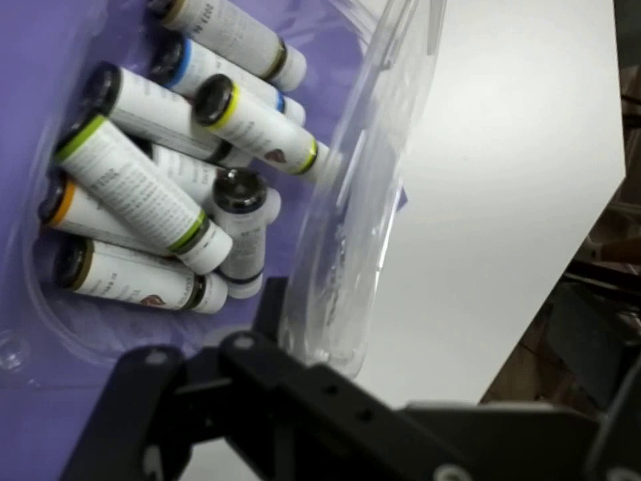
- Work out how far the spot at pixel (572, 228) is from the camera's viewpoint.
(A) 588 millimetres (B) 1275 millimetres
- A
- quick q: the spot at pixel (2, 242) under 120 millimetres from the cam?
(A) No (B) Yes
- A
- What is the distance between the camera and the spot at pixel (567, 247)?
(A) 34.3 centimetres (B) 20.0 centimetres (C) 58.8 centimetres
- C
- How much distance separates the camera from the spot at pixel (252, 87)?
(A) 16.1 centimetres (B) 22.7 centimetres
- B
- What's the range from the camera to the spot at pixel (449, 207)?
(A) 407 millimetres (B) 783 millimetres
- A
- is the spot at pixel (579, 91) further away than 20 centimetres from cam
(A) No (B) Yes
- B
